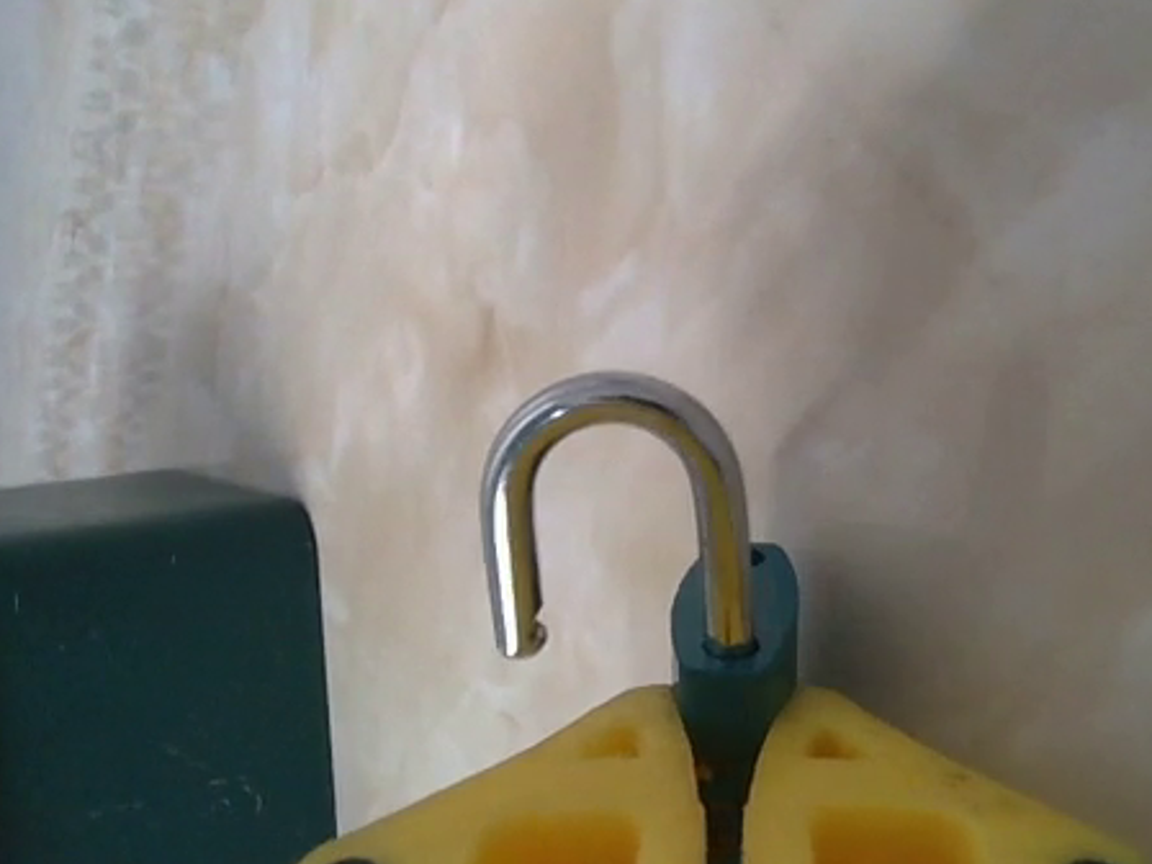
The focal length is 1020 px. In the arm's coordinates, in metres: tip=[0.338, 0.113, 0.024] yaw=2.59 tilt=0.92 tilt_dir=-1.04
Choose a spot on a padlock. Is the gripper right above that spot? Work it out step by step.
Padlock: pixel (736, 628)
Going straight down, the gripper lands at: (846, 704)
Error right in the image ≈ 0.003 m
Error up in the image ≈ 0.014 m
Image right, in the arm's axes = (cos(yaw), sin(yaw)) = (cos(2.59), sin(2.59)) = (-0.852, 0.524)
Image up, in the arm's axes = (-sin(yaw), cos(yaw)) = (-0.524, -0.852)
Move = error right × image right + error up × image up = 0.003 × (-0.852, 0.524) + 0.014 × (-0.524, -0.852) = (-0.010, -0.010) m
New position = tip + move = (0.338, 0.113) + (-0.010, -0.010) = (0.328, 0.103) m
Length of the move = √((-0.010)² + (-0.010)²) = 0.014 m
Lined up (within 0.02 m)? 0.014 < 0.02, so yes
